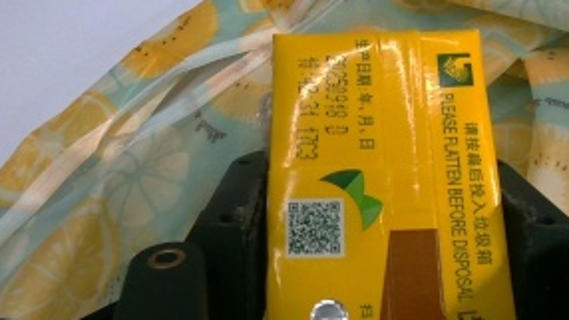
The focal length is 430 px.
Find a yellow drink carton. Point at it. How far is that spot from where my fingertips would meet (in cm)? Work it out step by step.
Where the fingertips would meet: at (365, 185), depth ≈ 11.4 cm
Yellow drink carton: at (388, 217), depth ≈ 7.7 cm
Forward = object depth − fingertip depth = 7.7 − 11.4 = -3.7 cm
Right of the fingertips ≈ 0.1 cm
Down from the fingertips ≈ 0.3 cm
Straight-line distance = √(forward² + right² + down²) = √((-3.7)² + 0.1² + 0.3²) = 3.7 cm
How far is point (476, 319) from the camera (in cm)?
7.2
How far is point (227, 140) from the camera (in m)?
0.172
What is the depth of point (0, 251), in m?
0.137
